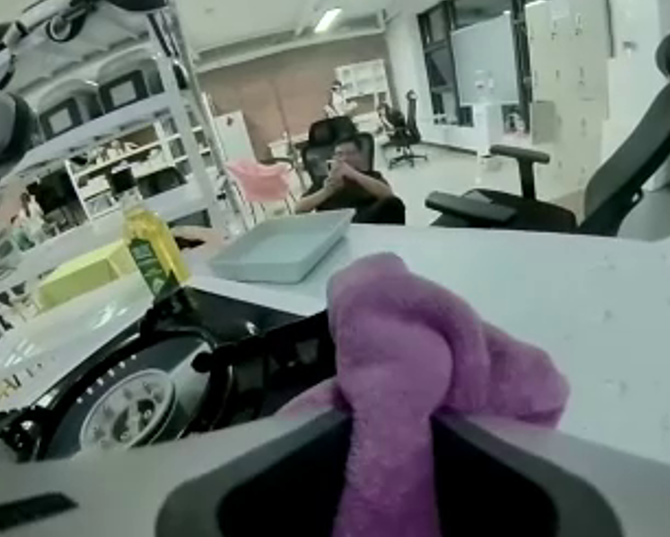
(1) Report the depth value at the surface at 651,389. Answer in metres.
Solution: The surface at 651,389 sits about 0.148 metres away.
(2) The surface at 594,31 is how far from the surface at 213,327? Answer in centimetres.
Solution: Around 311.2 centimetres.
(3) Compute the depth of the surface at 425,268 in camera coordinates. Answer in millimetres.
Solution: I'd estimate 368 millimetres.
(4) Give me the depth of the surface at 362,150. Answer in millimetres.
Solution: That's 2111 millimetres.
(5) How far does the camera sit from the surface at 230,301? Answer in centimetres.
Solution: It's about 26.1 centimetres away.
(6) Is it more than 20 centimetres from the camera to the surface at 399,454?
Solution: No
